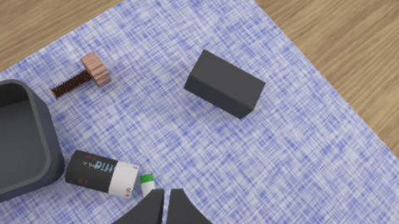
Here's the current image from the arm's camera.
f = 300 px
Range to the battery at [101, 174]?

Around 220 millimetres.

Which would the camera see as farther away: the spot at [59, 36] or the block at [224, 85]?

I think the spot at [59, 36].

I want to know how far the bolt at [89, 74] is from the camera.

Looks like 244 millimetres.

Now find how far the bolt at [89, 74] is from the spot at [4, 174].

~101 millimetres

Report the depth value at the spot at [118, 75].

It's about 269 millimetres away.

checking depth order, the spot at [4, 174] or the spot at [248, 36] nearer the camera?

The nearer one is the spot at [4, 174].

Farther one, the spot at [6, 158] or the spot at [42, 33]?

The spot at [42, 33].

